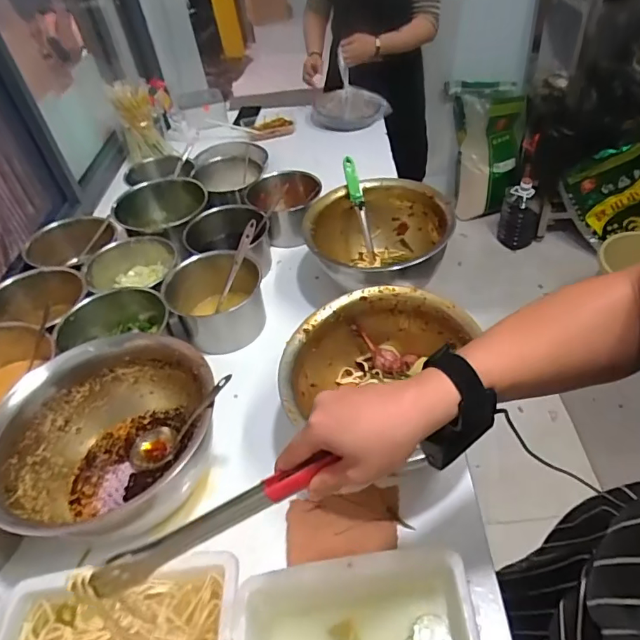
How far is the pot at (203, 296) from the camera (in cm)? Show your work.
Edges: (162, 297), (262, 297)
Actual size ≈ 18.6 cm
Size in pixels = 262 − 162 = 100 px
Focal length ≈ 480 px
Distance from the camera = focal length × actual size ÷ size in pixels = 480 × 18.6 ÷ 100 = 89.3 cm
